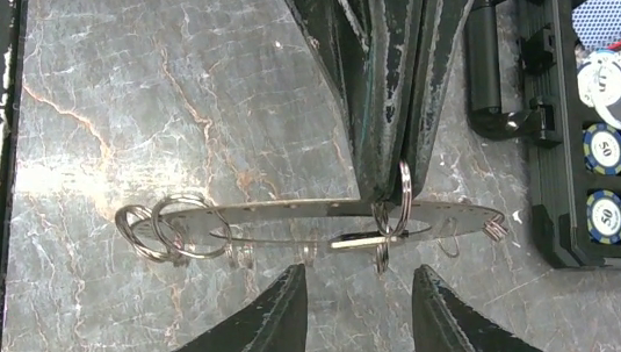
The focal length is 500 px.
Query: Looking at this photo, what's the depth of point (131, 81) (cm)?
Result: That's 35.0 cm.
Query: How much distance separates the camera from point (438, 285) (cm)?
Result: It's 12.2 cm away.
Query: nearer the camera? point (34, 121) or point (469, 105)
Result: I'd say point (34, 121).
Query: What's the distance from my viewpoint to point (373, 130) (cm)?
Result: Depth: 11.6 cm.
Query: Point (450, 344): less than 10 cm from camera?
Result: yep
